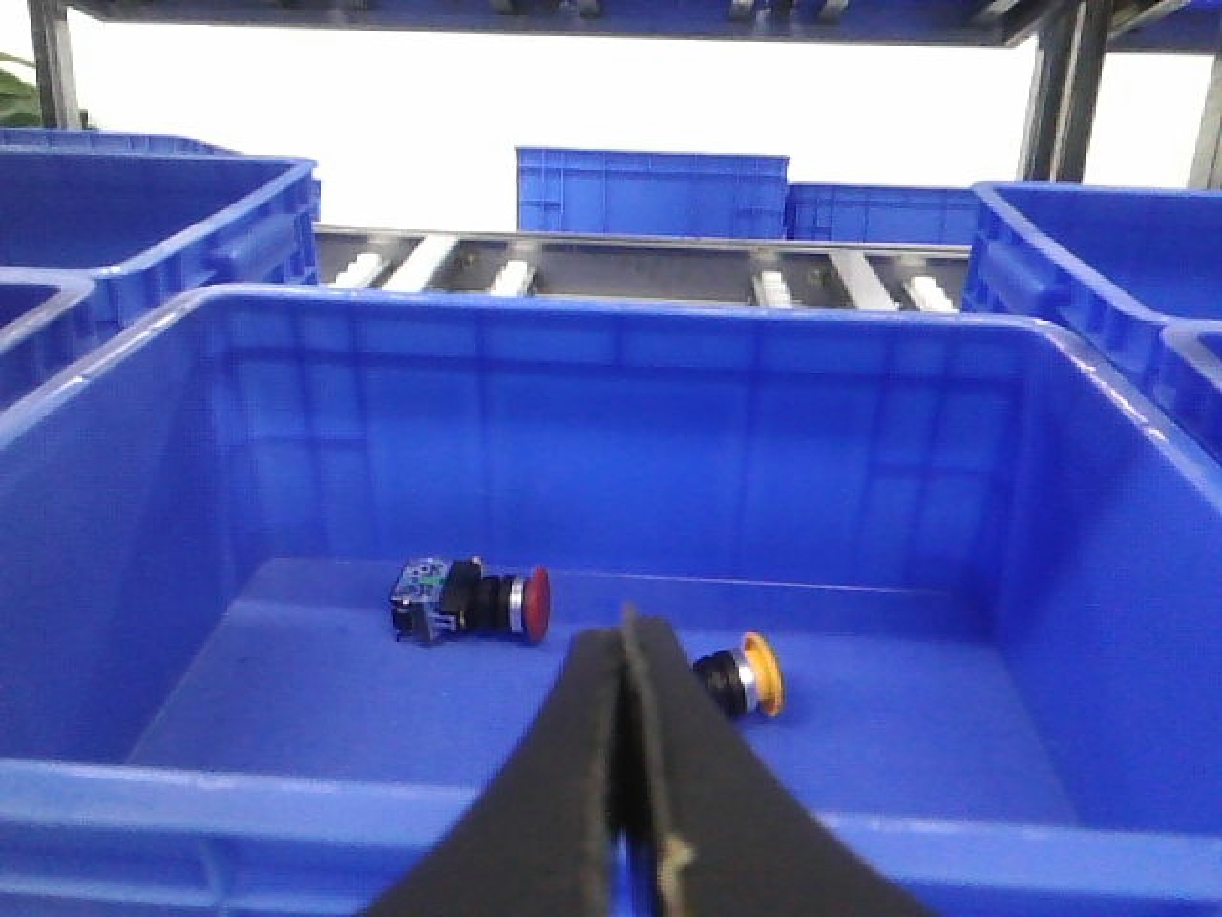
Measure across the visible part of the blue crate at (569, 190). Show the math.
Physical span ~ 41.8 cm
Opposite edges: (518, 189), (784, 198)
Apparent span = sqrt((784 - 518)**2 + (198 - 189)**2) = 266 px
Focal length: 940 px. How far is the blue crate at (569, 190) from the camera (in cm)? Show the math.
Distance = focal length * physical span / apparent span = 940 * 41.8 / 266 = 147.7 cm
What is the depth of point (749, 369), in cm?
47.1
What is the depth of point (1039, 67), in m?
1.86
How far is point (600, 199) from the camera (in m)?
1.49
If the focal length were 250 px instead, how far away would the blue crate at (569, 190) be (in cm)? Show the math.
Distance = focal length * physical span / apparent span = 250 * 41.8 / 266 = 39.3 cm
